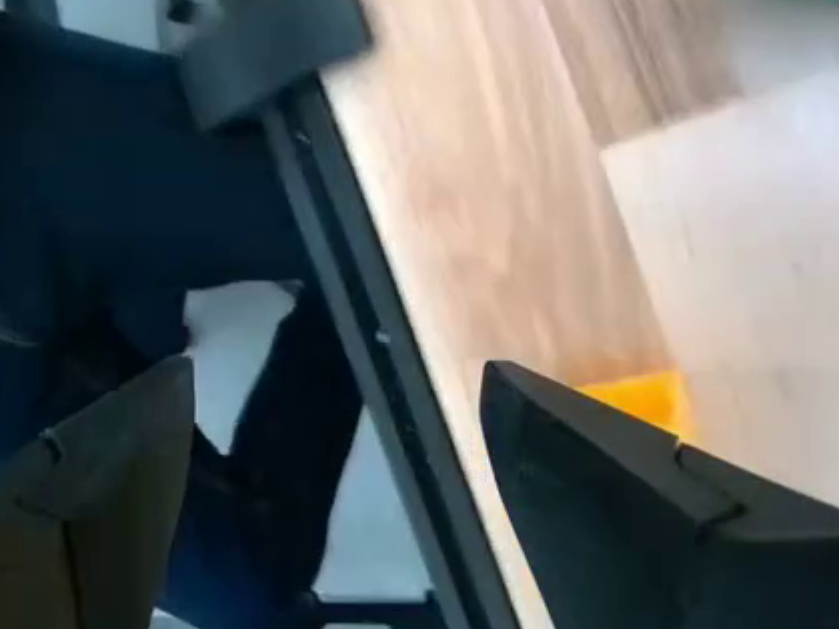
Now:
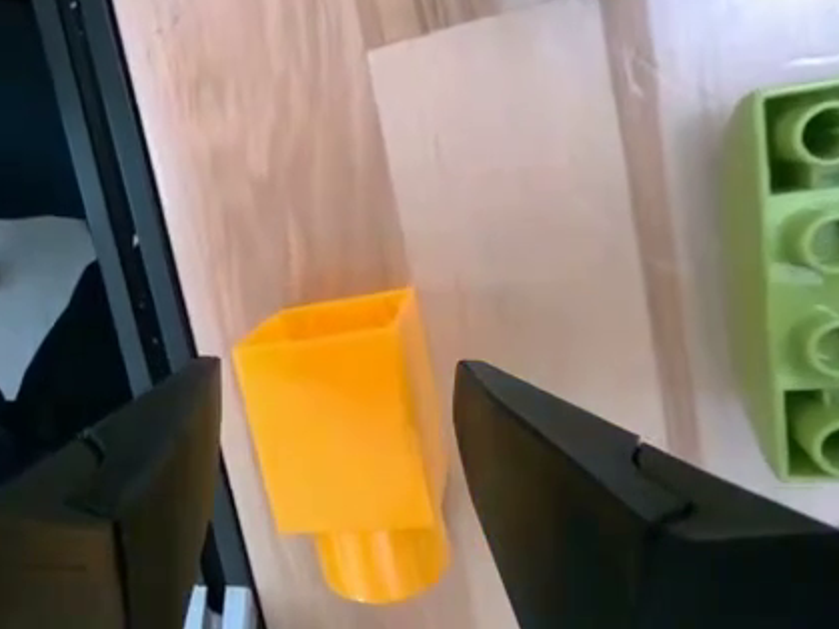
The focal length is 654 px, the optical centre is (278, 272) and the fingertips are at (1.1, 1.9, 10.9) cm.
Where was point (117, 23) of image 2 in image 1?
[348, 154]
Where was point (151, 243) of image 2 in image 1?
[398, 342]
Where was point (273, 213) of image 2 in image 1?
[518, 309]
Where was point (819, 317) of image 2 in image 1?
out of view
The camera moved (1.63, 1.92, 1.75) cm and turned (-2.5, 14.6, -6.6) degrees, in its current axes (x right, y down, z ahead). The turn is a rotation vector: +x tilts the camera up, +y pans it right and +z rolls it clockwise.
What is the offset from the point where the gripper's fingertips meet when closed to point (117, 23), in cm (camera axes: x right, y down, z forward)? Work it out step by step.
Match in image 1: (348, 154)
Lens distortion: small
Without the rotation = (348, 154) rotated by (2.5, -14.6, 6.6) degrees = (196, 123)
Parallax in y = 123 - 23 = 100 px
Pixels from centre = 123 - 272 = -149 px
Depth = (focal length × move down - pixels from centre × move ahead) / parallax = (654 × 1.92 - (-149) × 1.75) / 100 = (1255.68 - (-260.75)) / 100 = 1516.43 / 100 = 15.2 cm
Right of the camera = (x - centre x) × depth / focal length = (117 - 278) × 15.2 / 654 = -3.7 cm
Down from the camera = (y - centre y) × depth / focal length = (23 - 272) × 15.2 / 654 = -5.8 cm
Offset = (right, down, depth) - fingertips = (-3.7, -5.8, 15.2) - (1.1, 1.9, 10.9) = (-4.8, -7.7, 4.3) cm
Between the fingers? no
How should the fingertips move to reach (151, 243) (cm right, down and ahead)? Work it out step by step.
Match in image 1: (398, 342)
Lens distortion: small
Without the rotation = (398, 342) rotated by (2.5, -14.6, 6.6) degrees = (223, 316)
Parallax in y = 316 - 243 = 73 px
Pixels from centre = 316 - 272 = 44 px
Depth = (focal length × move down - pixels from centre × move ahead) / parallax = (654 × 1.92 - 44 × 1.75) / 73 = (1255.68 - 77) / 73 = 1178.68 / 73 = 16.1 cm
Right of the camera = (x - centre x) × depth / focal length = (151 - 278) × 16.1 / 654 = -3.1 cm
Down from the camera = (y - centre y) × depth / focal length = (243 - 272) × 16.1 / 654 = -0.7 cm
Offset = (right, down, depth) - fingertips = (-3.1, -0.7, 16.1) - (1.1, 1.9, 10.9) = (-4.2, -2.6, 5.2) cm
Between the fingers? no
